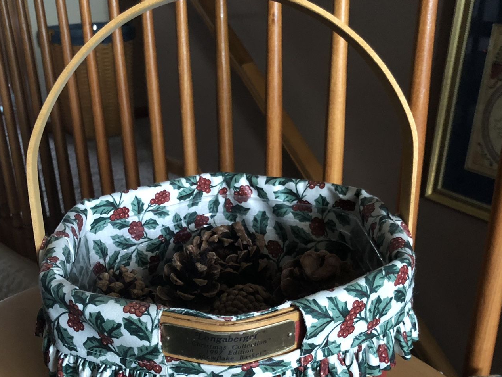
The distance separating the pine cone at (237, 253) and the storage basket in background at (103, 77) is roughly 1.84 meters.
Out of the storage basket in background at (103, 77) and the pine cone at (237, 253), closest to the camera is the pine cone.
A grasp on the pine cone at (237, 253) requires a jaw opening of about 0.05 meters.
